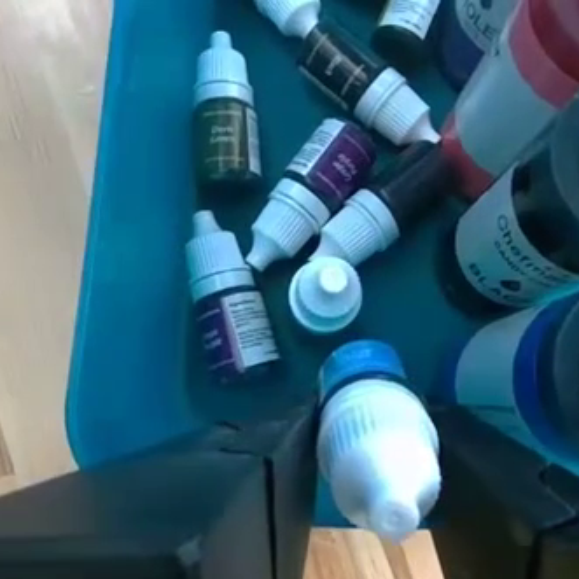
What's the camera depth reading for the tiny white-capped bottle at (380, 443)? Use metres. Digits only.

0.080

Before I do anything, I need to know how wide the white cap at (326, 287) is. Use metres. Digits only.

0.017

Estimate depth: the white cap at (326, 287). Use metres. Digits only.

0.130

